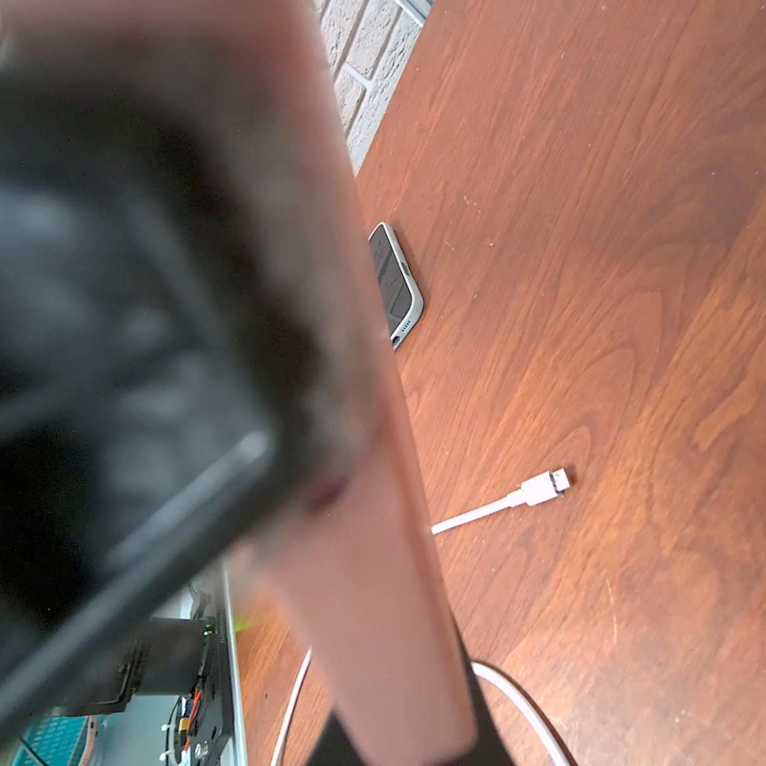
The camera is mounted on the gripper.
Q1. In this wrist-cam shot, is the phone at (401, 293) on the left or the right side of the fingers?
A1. Left

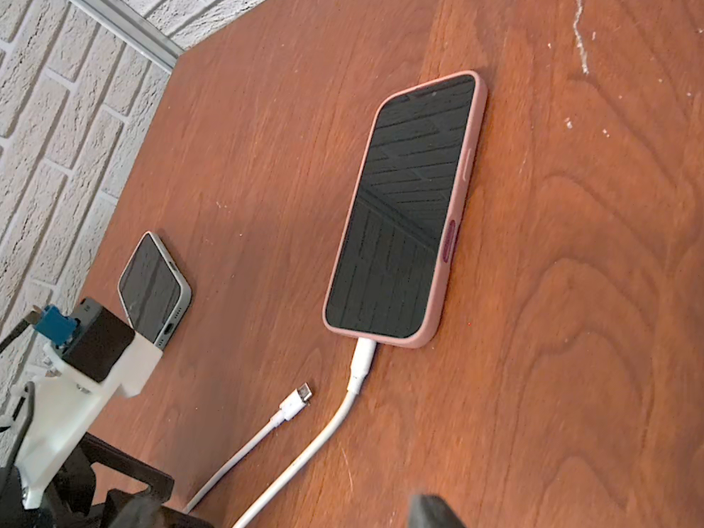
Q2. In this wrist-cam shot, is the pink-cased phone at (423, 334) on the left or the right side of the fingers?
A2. Right

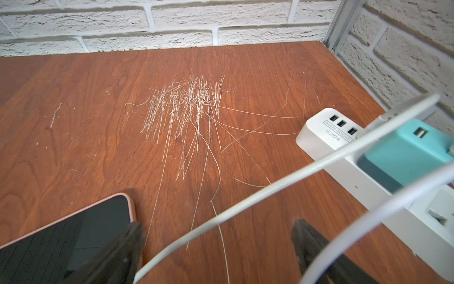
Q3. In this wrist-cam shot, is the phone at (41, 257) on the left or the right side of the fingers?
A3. Left

